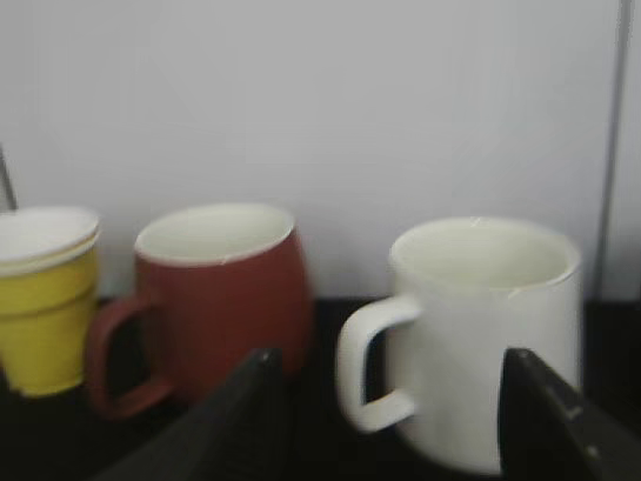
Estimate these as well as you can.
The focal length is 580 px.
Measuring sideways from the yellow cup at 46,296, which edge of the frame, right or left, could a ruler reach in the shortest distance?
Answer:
left
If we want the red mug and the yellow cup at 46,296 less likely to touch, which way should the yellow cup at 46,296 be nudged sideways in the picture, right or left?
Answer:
left
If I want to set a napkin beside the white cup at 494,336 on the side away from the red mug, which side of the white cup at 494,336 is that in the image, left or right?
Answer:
right
